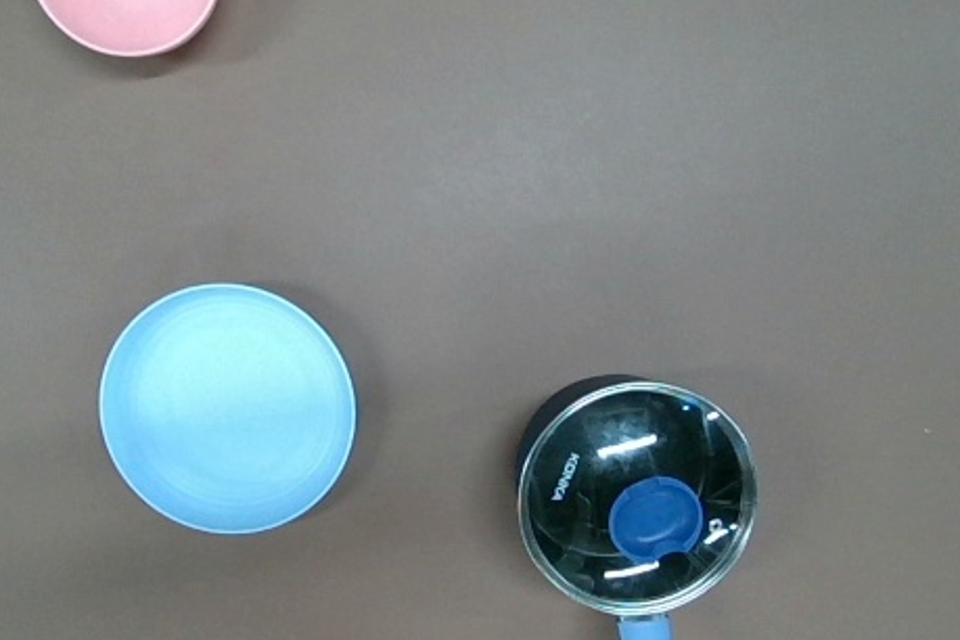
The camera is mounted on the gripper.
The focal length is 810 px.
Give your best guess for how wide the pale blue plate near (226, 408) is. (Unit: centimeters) 20.0 centimeters
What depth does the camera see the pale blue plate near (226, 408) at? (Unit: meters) Close to 0.654 meters.
